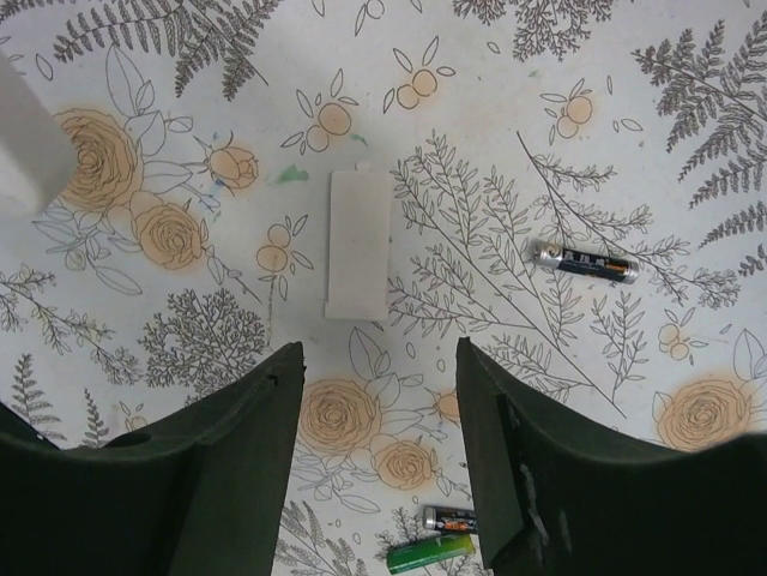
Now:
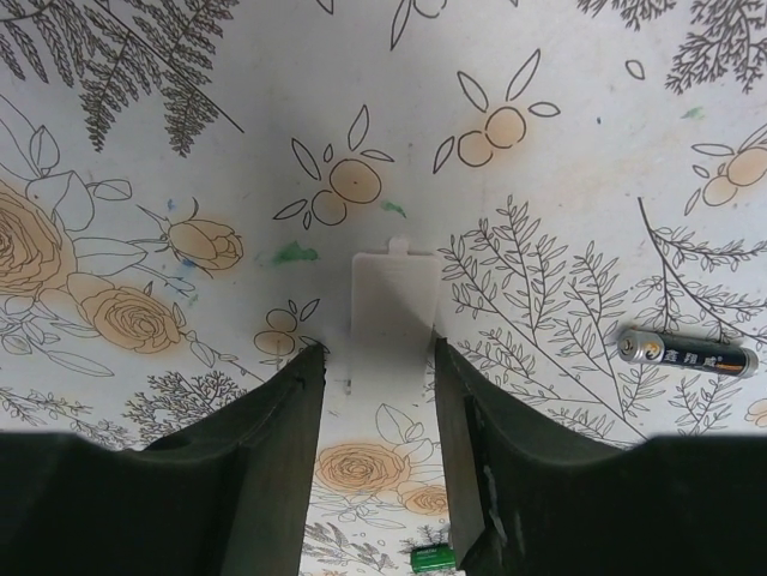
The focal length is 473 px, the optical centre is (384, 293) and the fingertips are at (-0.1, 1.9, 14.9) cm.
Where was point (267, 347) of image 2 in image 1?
[266, 263]
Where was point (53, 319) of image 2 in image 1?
[110, 234]
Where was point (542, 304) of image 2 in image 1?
[468, 220]
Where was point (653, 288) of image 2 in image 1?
[546, 206]
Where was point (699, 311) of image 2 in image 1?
[585, 228]
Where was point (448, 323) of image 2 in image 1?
[402, 239]
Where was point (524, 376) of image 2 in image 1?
[466, 295]
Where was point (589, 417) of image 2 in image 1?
[528, 345]
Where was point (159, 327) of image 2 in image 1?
[188, 241]
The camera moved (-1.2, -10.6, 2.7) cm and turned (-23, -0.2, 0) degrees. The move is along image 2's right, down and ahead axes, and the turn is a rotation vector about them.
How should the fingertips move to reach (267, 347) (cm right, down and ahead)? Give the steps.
In image 1: (266, 263)
Lens distortion: small
Without the rotation = (266, 263) rotated by (23, 0.2, 0) degrees = (254, 56)
Parallax in y = 56 - 347 = -291 px
Pixels from centre = 56 - 293 = -237 px
Depth = (focal length · move down - pixels from centre · move ahead) / parallax = (473 · (-10.6) - (-237) · 2.7) / (-291) = (-5013.8 - (-639.9)) / (-291) = -4373.9 / (-291) = 15.0 cm
Right of the camera = (x - centre x) · depth / focal length = (267 - 384) · 15.0 / 473 = -3.7 cm
Down from the camera = (y - centre y) · depth / focal length = (347 - 293) · 15.0 / 473 = 1.7 cm
Offset = (right, down, depth) - fingertips = (-3.7, 1.7, 15.0) - (-0.1, 1.9, 14.9) = (-3.6, -0.2, 0.1) cm
Between the fingers? maybe
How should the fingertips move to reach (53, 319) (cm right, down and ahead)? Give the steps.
In image 1: (110, 234)
Lens distortion: small
Without the rotation = (110, 234) rotated by (23, 0.2, 0) degrees = (72, 19)
Parallax in y = 19 - 319 = -300 px
Pixels from centre = 19 - 293 = -274 px
Depth = (focal length · move down - pixels from centre · move ahead) / parallax = (473 · (-10.6) - (-274) · 2.7) / (-300) = (-5013.8 - (-739.8)) / (-300) = -4274 / (-300) = 14.2 cm
Right of the camera ≈ -10.1 cm
Down from the camera ≈ 0.8 cm
Offset = (right, down, depth) - fingertips = (-10.1, 0.8, 14.2) - (-0.1, 1.9, 14.9) = (-10.0, -1.1, -0.7) cm
Between the fingers? no
